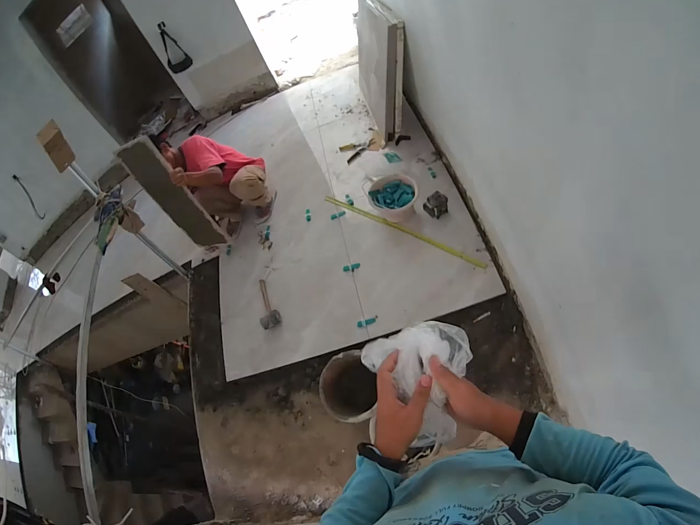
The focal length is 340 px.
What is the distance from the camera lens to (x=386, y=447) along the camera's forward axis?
1.316 feet

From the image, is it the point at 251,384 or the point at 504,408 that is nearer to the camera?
the point at 504,408

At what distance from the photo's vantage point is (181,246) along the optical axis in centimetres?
204.5

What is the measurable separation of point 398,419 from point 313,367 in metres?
1.114

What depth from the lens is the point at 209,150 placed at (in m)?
1.493

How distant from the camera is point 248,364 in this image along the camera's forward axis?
152.0 centimetres

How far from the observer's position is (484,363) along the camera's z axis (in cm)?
130.4

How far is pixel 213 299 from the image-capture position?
5.677ft

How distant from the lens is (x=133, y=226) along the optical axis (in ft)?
4.770

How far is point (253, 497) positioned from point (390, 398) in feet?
4.387

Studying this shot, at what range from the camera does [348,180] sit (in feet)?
6.187

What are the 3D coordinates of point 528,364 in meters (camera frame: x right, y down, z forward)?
(0.737, 0.423, 1.212)

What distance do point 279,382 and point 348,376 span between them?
0.436 m

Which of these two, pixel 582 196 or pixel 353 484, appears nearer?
pixel 353 484

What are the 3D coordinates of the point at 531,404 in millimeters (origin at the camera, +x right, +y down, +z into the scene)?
(742, 587, 1152)

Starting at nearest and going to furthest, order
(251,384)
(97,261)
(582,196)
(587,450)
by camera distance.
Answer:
(587,450)
(582,196)
(97,261)
(251,384)

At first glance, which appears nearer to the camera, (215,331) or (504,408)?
(504,408)

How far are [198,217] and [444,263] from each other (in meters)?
1.188

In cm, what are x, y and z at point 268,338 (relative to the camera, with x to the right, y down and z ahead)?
(-40.1, 36.0, 156.4)

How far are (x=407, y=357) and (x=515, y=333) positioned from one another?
41.57 inches

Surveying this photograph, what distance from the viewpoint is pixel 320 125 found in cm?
217.1

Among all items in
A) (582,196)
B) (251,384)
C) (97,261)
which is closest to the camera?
(582,196)

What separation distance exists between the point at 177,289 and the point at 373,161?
1.520 meters
